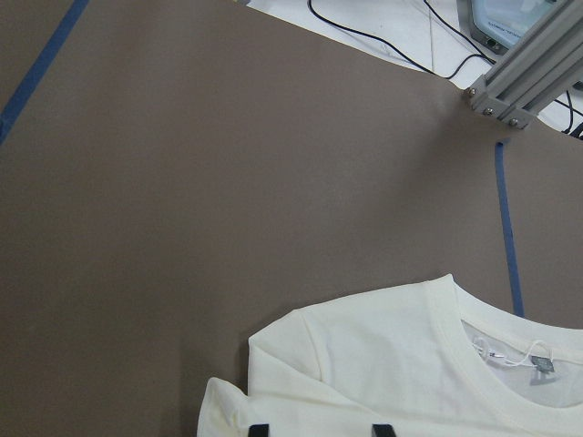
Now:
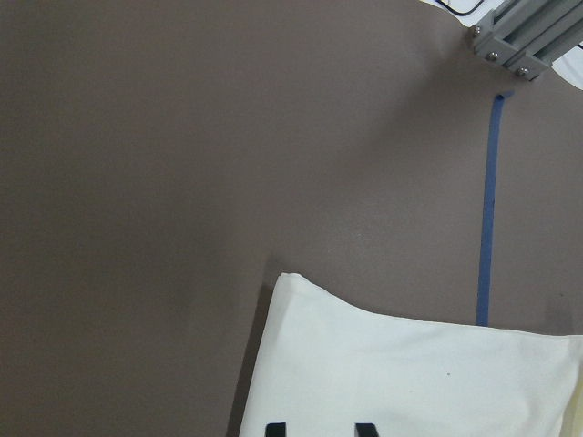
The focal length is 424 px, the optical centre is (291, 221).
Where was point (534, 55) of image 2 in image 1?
[522, 108]
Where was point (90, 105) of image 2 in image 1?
[174, 175]
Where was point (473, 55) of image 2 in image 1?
[471, 112]
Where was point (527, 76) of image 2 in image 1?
[519, 126]
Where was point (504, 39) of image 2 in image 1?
[496, 97]
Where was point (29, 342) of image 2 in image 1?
[149, 383]
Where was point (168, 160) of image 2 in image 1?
[242, 217]
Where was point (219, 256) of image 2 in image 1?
[296, 295]
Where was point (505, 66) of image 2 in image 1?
[499, 119]
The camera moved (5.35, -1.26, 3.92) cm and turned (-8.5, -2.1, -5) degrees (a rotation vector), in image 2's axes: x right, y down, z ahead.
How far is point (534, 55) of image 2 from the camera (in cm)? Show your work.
Same point in image 1: (522, 108)
Lens distortion: small
Corrected for the turn = (522, 108) rotated by (8.5, 2.1, 5) degrees = (567, 57)
Disparity in x = 567 - 534 = 33 px
Pixels from centre = 567 - 291 = 276 px
Depth = (focal length * move right - pixels from centre * move ahead) / disparity = (424 * 5.35 - 276 * 3.92) / 33 = (2268.4 - 1081.92) / 33 = 1186.48 / 33 = 36.0 cm
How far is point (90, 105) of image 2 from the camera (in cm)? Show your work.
Same point in image 1: (174, 175)
Lens distortion: small
Corrected for the turn = (174, 175) rotated by (8.5, 2.1, 5) degrees = (195, 101)
Disparity in x = 195 - 90 = 105 px
Pixels from centre = 195 - 291 = -96 px
Depth = (focal length * move right - pixels from centre * move ahead) / disparity = (424 * 5.35 - (-96) * 3.92) / 105 = (2268.4 - (-376.32)) / 105 = 2644.72 / 105 = 25.2 cm
